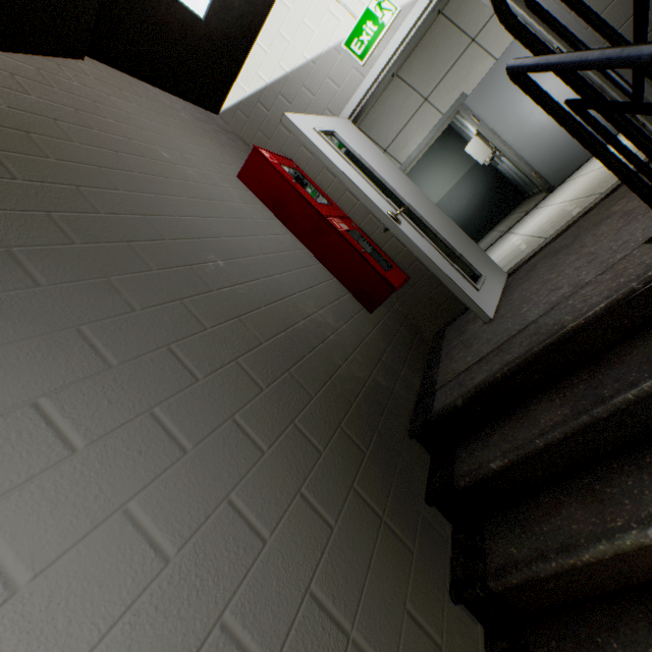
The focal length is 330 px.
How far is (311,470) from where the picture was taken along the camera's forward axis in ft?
3.86

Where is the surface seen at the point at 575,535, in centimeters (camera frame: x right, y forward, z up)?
(79, 103, -66)

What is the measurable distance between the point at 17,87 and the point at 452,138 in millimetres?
9509

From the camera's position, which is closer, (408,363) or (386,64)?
(408,363)

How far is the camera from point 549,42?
2449mm

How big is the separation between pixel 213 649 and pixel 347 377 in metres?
1.19

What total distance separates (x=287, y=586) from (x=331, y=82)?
12.3 ft

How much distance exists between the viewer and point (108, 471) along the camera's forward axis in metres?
0.78

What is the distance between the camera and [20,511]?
0.64 metres

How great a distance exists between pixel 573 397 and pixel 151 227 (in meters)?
1.93

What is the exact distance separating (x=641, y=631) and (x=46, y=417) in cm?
164

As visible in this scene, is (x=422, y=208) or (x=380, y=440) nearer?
(x=380, y=440)

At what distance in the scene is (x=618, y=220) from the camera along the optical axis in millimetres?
1883

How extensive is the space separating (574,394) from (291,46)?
3.73m

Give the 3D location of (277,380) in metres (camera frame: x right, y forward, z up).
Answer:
(-0.20, 1.38, -0.23)

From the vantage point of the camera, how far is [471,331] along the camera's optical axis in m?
2.39

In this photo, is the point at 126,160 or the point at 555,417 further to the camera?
the point at 126,160

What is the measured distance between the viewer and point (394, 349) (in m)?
2.42

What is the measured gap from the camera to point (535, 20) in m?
2.40

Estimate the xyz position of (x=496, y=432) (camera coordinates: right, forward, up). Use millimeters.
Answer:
(767, 1466, -479)

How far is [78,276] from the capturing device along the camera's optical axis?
109 cm

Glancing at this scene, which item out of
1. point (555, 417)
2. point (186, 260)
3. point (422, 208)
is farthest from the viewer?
point (422, 208)

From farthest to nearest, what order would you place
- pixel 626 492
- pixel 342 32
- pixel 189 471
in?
pixel 342 32, pixel 626 492, pixel 189 471
